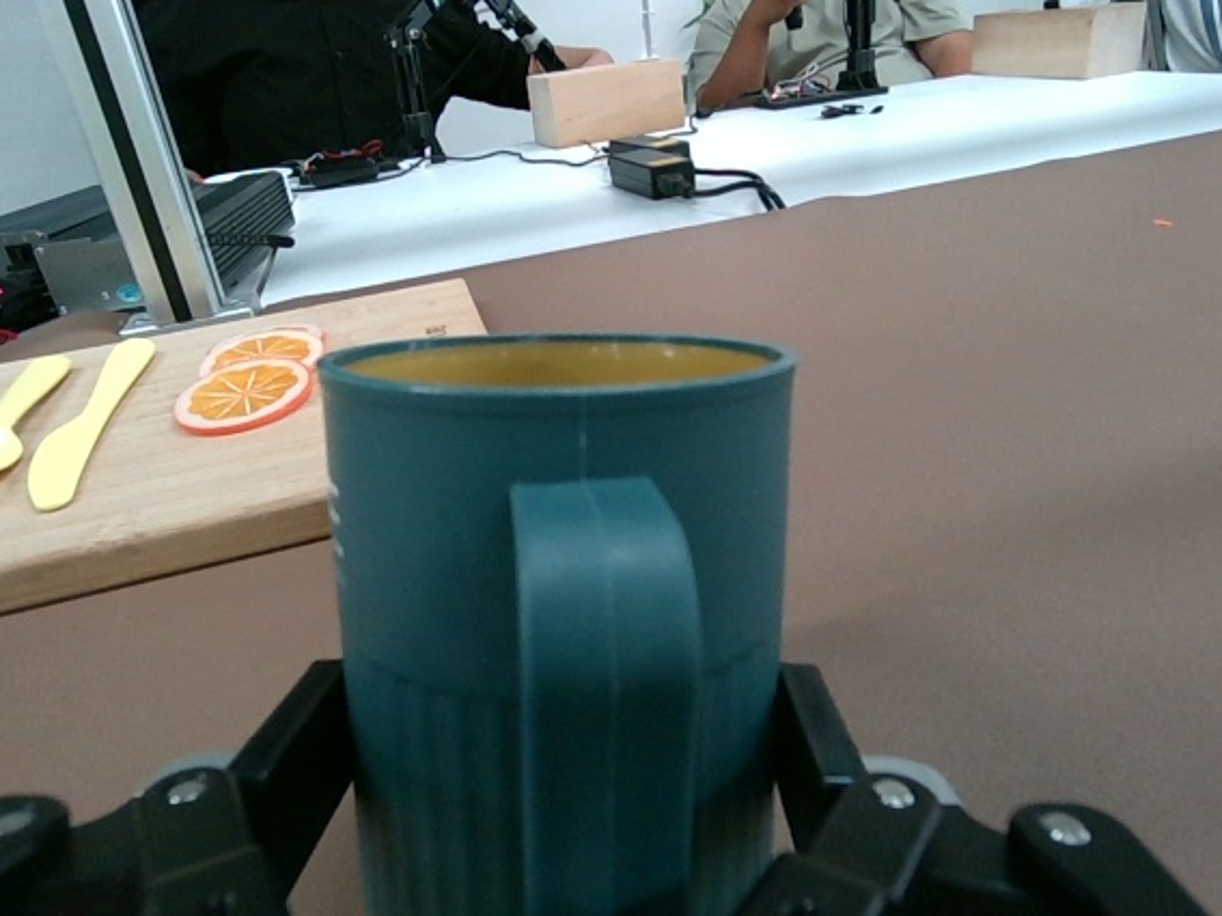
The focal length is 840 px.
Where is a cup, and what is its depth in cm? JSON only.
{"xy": [559, 505], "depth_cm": 9.9}
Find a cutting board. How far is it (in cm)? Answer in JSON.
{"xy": [171, 501], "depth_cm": 28.9}
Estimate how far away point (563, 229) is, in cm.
69.5
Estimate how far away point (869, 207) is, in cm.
61.3
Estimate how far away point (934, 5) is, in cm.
153.5
